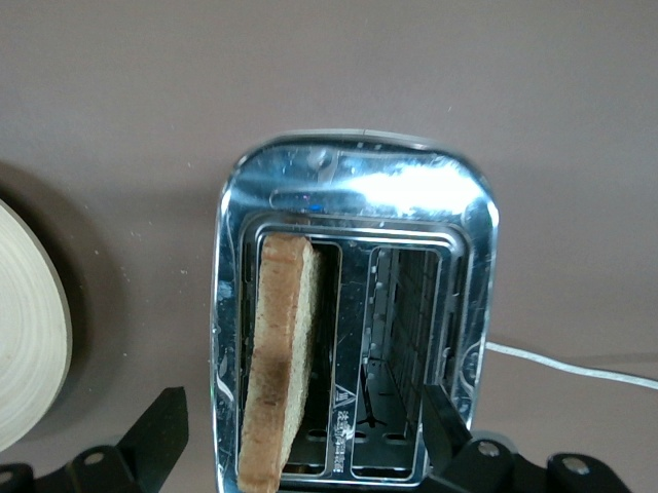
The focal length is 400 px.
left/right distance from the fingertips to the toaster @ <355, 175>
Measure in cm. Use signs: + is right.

2.3

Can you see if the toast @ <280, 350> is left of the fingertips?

yes

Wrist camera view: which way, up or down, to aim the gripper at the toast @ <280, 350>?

up

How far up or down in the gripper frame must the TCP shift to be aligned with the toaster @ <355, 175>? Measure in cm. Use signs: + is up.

9.1

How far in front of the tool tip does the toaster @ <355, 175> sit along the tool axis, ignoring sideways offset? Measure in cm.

4.5

